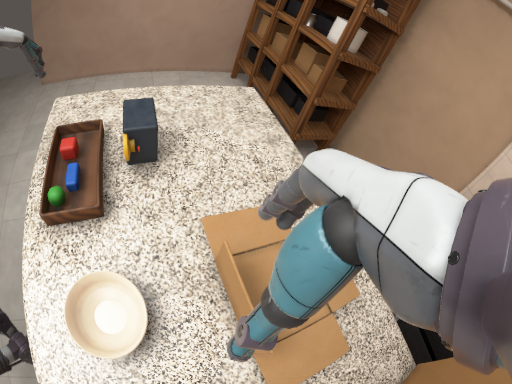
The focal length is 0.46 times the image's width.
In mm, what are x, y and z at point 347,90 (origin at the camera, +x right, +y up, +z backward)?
(923, 1024, -2122)

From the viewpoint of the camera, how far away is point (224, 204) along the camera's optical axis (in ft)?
2.004

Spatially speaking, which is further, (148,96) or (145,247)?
(148,96)

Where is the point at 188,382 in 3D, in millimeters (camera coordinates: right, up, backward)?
(-128, -361, -336)

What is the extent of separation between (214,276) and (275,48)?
2594 mm

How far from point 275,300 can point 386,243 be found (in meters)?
0.066

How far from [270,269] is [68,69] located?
3362 millimetres

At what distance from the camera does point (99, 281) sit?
37.1cm

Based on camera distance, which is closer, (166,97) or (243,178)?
(243,178)

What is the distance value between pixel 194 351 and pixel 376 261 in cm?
44.9

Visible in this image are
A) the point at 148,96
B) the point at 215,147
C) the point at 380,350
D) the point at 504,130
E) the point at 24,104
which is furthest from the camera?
the point at 24,104

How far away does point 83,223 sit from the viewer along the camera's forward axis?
0.450 m

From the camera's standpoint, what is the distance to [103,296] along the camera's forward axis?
0.371 m

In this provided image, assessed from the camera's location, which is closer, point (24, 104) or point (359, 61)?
point (359, 61)

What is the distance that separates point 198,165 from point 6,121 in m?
2.877

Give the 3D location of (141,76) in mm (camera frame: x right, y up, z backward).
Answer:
(-1499, 1512, -2603)

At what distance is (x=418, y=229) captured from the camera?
6.1 centimetres

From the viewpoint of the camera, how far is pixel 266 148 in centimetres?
79.9

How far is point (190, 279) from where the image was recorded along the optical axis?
468 mm

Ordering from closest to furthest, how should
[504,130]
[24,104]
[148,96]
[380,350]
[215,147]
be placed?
1. [380,350]
2. [215,147]
3. [148,96]
4. [504,130]
5. [24,104]

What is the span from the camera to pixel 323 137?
2.350 metres

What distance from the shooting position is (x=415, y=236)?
0.061m

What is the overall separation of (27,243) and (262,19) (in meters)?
3.182
